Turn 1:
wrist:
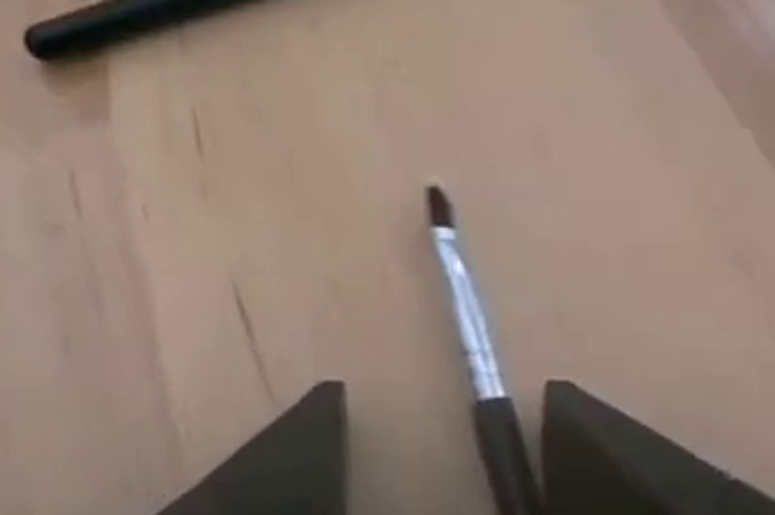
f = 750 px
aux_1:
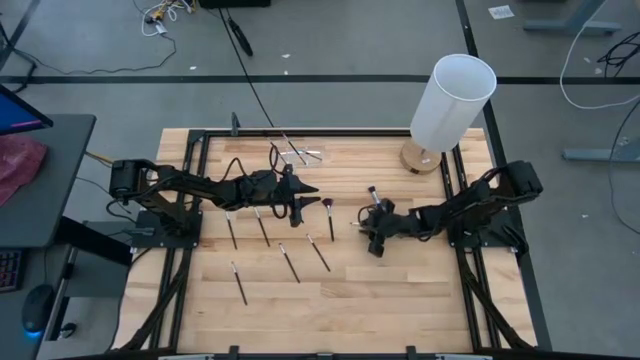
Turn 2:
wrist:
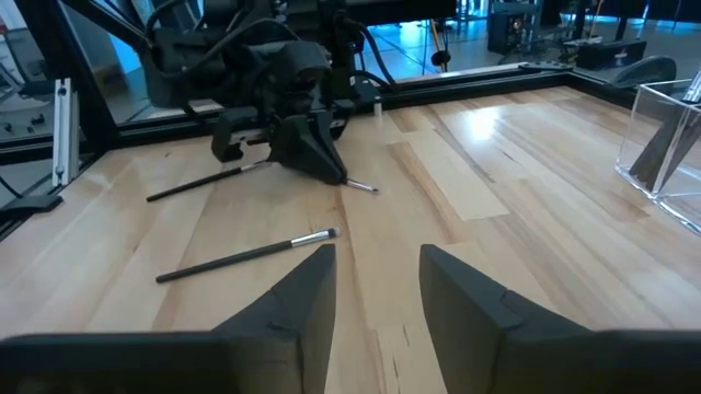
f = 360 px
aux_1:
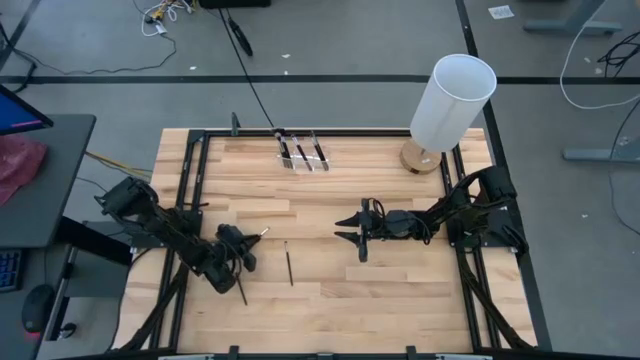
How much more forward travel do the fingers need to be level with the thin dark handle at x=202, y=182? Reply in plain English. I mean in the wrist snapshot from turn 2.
Around 283 mm forward.
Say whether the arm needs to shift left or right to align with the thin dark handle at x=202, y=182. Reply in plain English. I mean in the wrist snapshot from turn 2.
Going by the photo, left.
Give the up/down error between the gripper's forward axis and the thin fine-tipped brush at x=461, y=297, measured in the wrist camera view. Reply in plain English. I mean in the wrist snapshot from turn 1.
Estimate: 20 mm up.
